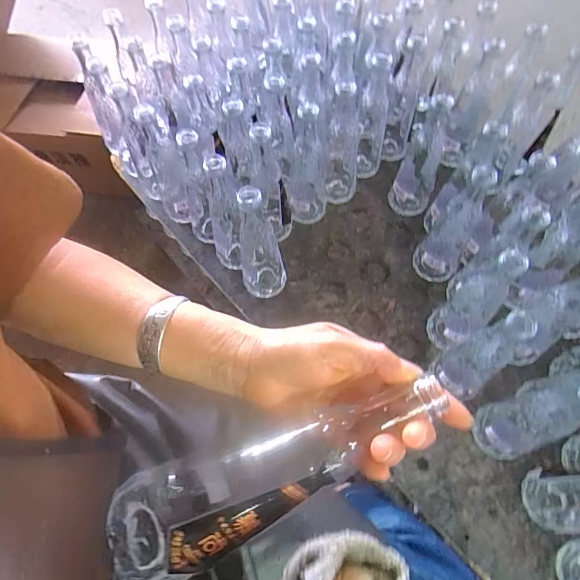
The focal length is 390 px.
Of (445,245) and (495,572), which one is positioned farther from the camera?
(445,245)

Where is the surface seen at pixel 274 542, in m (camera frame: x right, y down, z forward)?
(-0.013, 0.211, 0.331)

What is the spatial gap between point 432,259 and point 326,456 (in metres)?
0.448

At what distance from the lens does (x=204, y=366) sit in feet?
0.880

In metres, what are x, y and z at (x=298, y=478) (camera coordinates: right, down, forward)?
(0.005, 0.105, 0.221)

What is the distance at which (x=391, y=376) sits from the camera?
24.1cm

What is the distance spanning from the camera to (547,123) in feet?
2.080

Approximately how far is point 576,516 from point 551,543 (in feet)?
0.141

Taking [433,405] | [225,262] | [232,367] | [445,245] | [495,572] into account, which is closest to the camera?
[433,405]

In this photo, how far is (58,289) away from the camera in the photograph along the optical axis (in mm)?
281

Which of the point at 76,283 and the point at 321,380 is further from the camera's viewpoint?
the point at 76,283

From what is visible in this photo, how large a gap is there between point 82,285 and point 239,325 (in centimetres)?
11.6

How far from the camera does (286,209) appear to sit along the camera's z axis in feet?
2.112

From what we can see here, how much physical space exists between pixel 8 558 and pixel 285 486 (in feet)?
0.416

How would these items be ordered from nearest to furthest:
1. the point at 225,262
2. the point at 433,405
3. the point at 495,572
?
the point at 433,405, the point at 495,572, the point at 225,262

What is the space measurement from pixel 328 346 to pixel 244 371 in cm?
5.9

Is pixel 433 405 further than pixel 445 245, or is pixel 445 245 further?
pixel 445 245

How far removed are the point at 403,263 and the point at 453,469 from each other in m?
0.316

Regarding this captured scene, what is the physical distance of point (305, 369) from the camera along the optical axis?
0.242 metres

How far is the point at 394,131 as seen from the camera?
2.610ft

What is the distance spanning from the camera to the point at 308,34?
70.7 cm

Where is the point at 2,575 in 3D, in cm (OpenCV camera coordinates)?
(-10.3, 10.2, 14.2)

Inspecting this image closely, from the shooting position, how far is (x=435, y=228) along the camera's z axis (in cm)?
60.8
